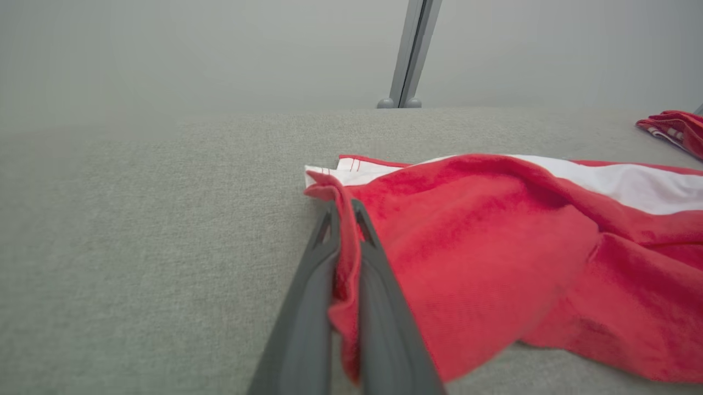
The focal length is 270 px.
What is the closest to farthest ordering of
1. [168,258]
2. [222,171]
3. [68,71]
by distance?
[168,258]
[222,171]
[68,71]

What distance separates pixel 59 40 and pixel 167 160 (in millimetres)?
467

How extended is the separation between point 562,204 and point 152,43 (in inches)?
25.09

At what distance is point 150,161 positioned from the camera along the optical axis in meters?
0.229

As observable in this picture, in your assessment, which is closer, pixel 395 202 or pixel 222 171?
pixel 395 202

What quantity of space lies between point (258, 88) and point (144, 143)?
1.177 ft

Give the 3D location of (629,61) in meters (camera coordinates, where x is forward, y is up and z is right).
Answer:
(0.675, 0.343, 0.742)

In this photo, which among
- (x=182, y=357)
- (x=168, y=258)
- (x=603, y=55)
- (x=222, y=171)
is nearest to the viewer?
(x=182, y=357)

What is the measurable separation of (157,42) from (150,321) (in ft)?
1.753

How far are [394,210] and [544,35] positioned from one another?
697mm

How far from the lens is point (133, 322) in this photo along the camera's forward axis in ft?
0.440

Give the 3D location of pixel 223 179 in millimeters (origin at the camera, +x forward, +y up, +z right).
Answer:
(215, 9, -101)

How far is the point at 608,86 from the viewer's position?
2.371ft

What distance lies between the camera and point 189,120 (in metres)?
0.289

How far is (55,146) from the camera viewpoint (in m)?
0.242

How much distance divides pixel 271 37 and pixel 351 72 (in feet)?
0.563

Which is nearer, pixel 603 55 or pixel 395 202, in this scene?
pixel 395 202

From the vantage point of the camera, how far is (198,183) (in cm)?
21.0

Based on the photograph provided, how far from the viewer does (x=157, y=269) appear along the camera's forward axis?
6.13 inches

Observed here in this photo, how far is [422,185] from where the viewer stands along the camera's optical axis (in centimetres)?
17.3

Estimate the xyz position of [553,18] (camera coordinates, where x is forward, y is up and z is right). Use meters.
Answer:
(0.565, 0.376, 0.444)

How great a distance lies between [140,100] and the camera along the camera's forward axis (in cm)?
53.8

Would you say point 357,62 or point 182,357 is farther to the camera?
point 357,62
